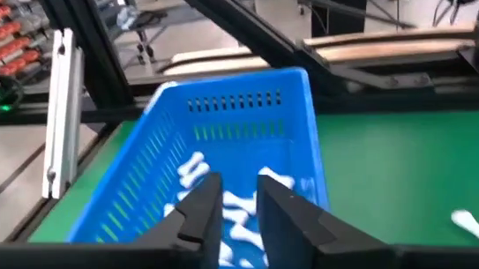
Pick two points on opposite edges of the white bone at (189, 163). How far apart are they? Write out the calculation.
Physical span ~ 2.5 cm
Edge pixels: (179, 174), (201, 153)
Apparent span = sqrt((201 - 179)**2 + (174 - 153)**2) = 30 px
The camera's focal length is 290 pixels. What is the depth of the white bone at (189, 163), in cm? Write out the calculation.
Distance = focal length * physical span / apparent span = 290 * 2.5 / 30 = 24.2 cm
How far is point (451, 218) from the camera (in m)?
0.15
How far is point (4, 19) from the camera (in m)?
2.44
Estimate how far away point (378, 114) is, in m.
0.23
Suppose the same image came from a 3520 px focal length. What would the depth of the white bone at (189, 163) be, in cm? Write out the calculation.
Distance = focal length * physical span / apparent span = 3520 * 2.5 / 30 = 293.3 cm
